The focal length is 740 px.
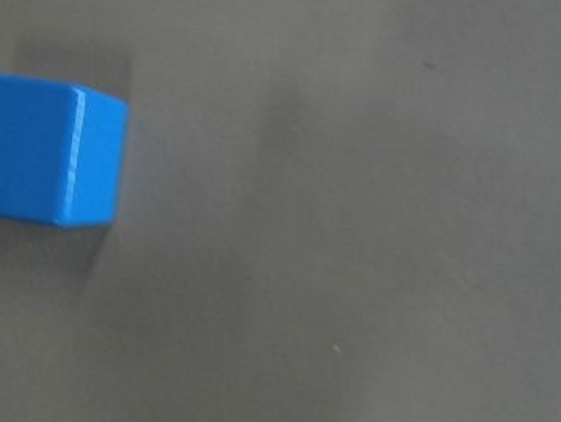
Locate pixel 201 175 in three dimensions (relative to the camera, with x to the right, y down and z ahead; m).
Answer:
(-0.033, -0.015, 0.312)

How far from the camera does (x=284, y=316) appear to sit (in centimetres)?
30.9

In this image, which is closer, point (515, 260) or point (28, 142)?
point (28, 142)

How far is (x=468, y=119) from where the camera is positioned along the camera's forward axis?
29.6 cm

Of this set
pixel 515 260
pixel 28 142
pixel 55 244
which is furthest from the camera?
pixel 55 244

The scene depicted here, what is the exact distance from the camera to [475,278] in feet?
0.977

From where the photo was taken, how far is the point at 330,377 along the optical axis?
0.307 meters

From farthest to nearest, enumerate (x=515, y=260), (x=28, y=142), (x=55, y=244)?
(x=55, y=244) > (x=515, y=260) > (x=28, y=142)

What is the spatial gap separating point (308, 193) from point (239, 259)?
0.040 metres

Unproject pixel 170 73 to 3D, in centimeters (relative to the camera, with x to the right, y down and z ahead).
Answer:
(-4.5, -5.7, 31.2)

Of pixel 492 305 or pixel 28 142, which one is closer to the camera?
pixel 28 142

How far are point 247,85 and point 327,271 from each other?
8.4 cm

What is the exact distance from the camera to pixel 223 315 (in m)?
0.312

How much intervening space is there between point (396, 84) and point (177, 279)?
0.400 ft

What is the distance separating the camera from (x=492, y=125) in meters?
0.295

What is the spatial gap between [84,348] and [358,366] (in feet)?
0.378

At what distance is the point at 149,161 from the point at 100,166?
1.07 inches

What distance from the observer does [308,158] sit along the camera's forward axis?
0.306 meters

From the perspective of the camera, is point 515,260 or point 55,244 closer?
point 515,260

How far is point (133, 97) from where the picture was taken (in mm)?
315

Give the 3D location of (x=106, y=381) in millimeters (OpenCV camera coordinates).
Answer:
(-72, 71, 319)

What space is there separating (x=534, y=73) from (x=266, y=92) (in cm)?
11.0

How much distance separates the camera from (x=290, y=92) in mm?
306
